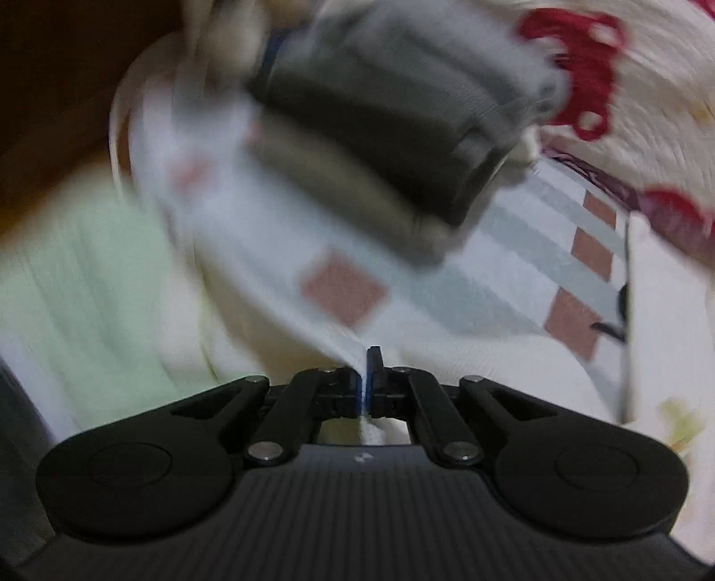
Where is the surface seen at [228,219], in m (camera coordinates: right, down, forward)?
(-0.130, -0.056, 0.307)

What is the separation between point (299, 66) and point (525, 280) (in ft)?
0.991

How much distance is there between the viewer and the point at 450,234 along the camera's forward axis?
33.4cm

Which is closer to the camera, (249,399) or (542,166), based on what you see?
(249,399)

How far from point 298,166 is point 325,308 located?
0.630ft

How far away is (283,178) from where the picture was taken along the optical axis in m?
0.353

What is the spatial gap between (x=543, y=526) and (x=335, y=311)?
9.09 inches

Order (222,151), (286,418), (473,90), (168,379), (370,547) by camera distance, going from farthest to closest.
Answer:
(222,151)
(473,90)
(168,379)
(286,418)
(370,547)

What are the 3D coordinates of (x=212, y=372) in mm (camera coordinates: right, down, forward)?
(-97, 63, 196)

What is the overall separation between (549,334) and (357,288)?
186mm

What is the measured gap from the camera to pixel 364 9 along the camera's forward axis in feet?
0.711

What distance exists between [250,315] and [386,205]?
172 millimetres

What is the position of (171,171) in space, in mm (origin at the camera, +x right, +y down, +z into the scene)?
(-229, -128, 344)

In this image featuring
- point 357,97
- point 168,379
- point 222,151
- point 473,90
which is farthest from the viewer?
point 222,151

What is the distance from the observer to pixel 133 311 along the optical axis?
0.207 m

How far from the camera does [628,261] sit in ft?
1.186

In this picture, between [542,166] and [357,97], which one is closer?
[357,97]

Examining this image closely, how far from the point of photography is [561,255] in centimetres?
34.3

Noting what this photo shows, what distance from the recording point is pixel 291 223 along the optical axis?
31.3cm

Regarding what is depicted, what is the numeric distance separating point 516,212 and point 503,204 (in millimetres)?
19

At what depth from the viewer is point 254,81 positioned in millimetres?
302

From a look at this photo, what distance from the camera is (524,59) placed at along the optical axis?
0.281 meters

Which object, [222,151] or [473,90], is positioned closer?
[473,90]
